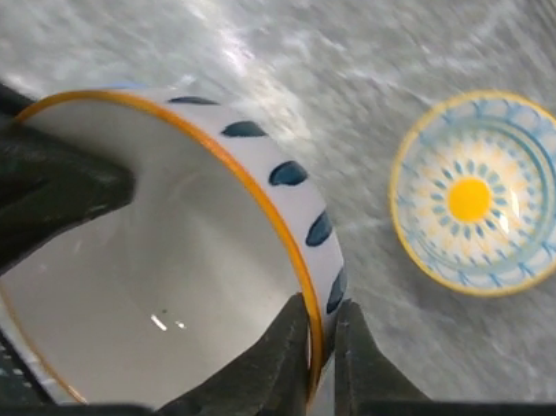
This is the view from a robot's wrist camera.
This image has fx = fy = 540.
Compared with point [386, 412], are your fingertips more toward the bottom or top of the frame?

The fingertips are closer to the top edge than point [386, 412].

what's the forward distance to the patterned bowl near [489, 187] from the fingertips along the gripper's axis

18.8 cm forward.

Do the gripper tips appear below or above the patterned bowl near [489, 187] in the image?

The gripper tips appear below the patterned bowl near [489, 187] in the image.

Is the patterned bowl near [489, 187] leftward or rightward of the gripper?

The patterned bowl near [489, 187]? right.

